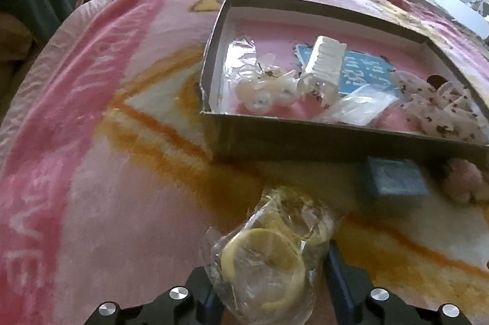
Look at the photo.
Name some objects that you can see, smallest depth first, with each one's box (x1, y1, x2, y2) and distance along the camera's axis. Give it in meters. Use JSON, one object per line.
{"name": "yellow ring", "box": [220, 228, 305, 311], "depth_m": 0.098}
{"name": "small blue box", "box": [366, 157, 430, 199], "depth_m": 0.134}
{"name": "blue card", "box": [296, 44, 400, 97], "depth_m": 0.228}

